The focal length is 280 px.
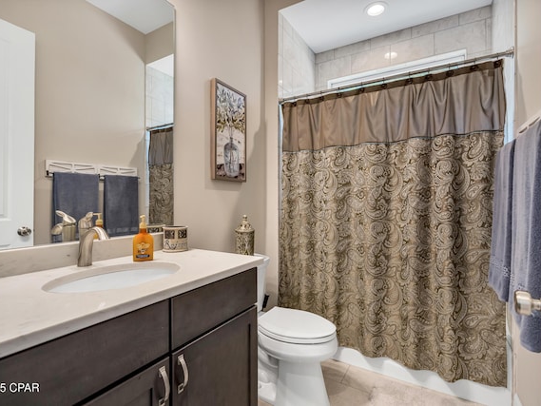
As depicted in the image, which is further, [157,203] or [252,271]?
[157,203]

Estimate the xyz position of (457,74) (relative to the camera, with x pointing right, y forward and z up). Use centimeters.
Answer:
(109, 158, 74)

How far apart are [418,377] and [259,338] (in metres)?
1.05

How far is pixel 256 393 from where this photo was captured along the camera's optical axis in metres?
1.12

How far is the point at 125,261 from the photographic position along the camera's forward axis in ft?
3.70

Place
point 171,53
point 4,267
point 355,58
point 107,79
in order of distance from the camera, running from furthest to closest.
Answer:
point 355,58
point 171,53
point 107,79
point 4,267

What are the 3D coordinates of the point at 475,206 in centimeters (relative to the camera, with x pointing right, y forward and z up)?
(114, 150, -2)

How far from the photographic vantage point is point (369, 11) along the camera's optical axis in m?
2.12

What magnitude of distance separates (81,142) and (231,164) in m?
0.87

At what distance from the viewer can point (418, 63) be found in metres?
2.29

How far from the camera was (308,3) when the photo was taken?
2044 millimetres

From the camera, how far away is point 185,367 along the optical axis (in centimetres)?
80

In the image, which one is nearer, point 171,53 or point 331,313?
point 171,53

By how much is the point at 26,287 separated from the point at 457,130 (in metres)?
2.03

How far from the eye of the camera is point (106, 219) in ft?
3.84

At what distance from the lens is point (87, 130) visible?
1.10m

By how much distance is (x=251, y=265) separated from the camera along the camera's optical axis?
3.64ft

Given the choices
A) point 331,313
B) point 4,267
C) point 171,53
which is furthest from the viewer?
point 331,313

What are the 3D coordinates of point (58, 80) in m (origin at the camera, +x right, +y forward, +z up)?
(-0.77, 1.02, 0.45)

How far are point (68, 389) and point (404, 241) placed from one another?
1.67 meters

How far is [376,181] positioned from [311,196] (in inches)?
18.3

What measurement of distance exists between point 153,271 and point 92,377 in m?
0.50

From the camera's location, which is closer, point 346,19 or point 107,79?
point 107,79
